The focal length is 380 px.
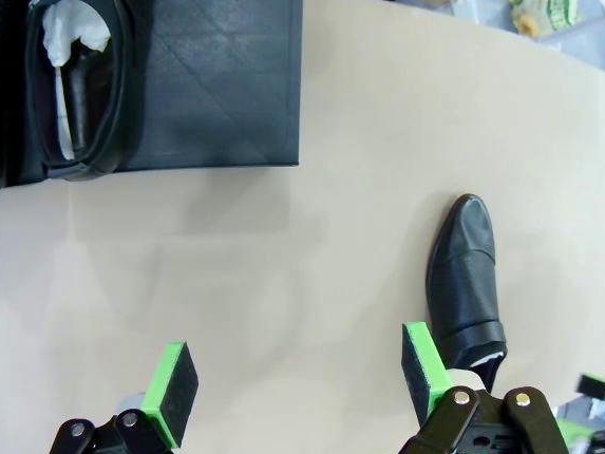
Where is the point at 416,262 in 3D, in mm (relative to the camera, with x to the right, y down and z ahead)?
(130, 40, 424)

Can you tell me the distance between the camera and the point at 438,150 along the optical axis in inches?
16.39

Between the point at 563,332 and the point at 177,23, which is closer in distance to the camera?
the point at 177,23

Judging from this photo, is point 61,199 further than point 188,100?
Yes

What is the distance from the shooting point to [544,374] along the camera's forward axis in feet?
1.656

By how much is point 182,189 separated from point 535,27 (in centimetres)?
180.8

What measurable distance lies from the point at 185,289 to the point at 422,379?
12.13 inches

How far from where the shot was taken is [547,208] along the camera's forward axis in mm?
466

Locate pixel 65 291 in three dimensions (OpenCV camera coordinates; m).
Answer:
(-0.246, 0.067, 0.342)

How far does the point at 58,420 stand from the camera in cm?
34.9

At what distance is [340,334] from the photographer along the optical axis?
1.355 feet

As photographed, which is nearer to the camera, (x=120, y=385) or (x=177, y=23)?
(x=177, y=23)

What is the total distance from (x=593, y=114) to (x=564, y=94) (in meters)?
0.086

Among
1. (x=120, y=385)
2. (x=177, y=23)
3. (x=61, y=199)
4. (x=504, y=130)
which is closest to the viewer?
(x=177, y=23)

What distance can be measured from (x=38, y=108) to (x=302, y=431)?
0.426 meters

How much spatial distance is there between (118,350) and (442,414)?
1.210 feet

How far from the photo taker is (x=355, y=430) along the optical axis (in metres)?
0.433

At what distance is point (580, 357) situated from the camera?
526mm

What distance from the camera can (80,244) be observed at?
34.2cm

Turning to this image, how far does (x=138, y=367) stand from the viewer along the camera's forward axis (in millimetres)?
367

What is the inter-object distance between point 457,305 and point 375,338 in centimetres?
10.2

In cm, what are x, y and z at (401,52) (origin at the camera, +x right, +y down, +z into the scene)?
(11.3, -19.8, 39.5)

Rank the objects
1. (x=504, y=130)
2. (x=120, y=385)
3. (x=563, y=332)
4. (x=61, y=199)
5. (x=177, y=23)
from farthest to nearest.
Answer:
(x=563, y=332) → (x=504, y=130) → (x=120, y=385) → (x=61, y=199) → (x=177, y=23)
